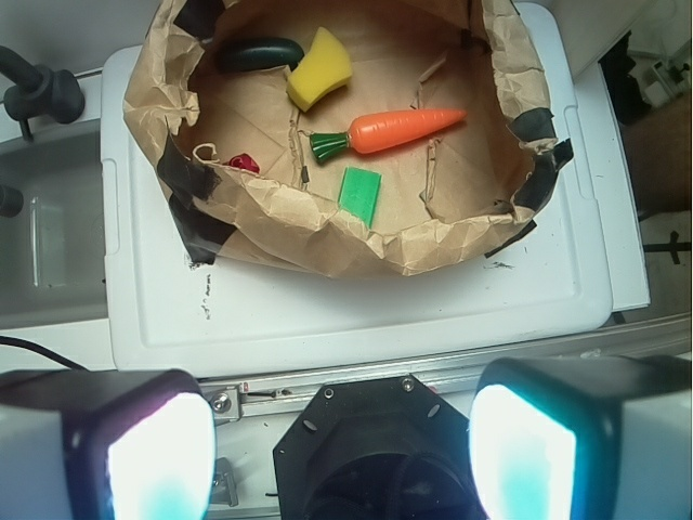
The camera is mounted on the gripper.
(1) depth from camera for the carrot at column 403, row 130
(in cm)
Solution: The depth is 27.8cm.
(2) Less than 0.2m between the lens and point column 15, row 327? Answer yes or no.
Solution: No
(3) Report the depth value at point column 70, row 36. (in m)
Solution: About 0.286m from the camera.
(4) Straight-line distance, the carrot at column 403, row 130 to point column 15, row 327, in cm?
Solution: About 37.4cm, straight-line.
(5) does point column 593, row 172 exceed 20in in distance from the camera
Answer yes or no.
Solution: No
